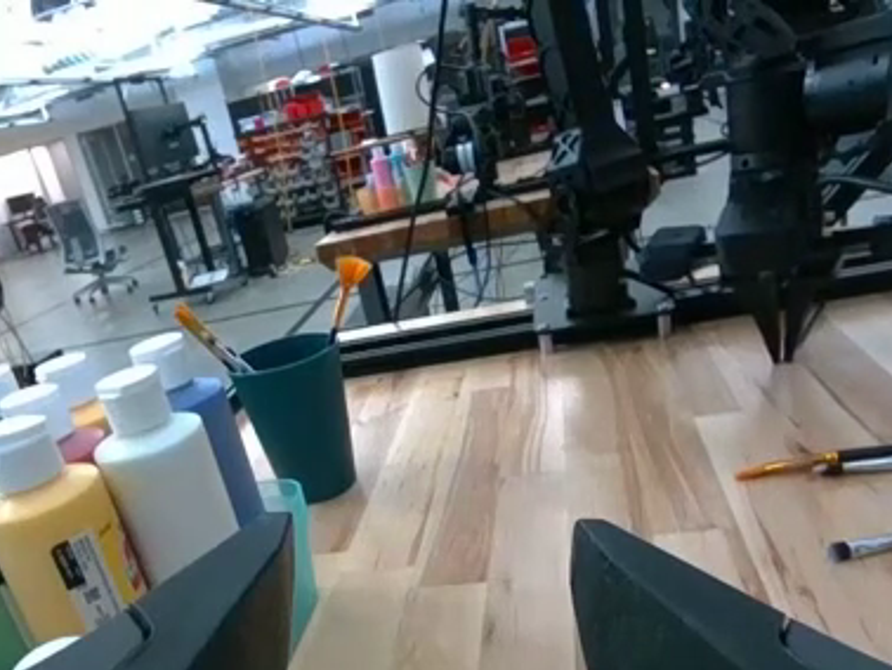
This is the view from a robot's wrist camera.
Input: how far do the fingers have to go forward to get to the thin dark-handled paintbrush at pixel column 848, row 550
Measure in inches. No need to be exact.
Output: Approximately 8 in.
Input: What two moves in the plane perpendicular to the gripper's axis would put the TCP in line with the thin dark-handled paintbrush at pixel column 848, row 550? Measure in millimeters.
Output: Go 192 mm to the right and 103 mm down.
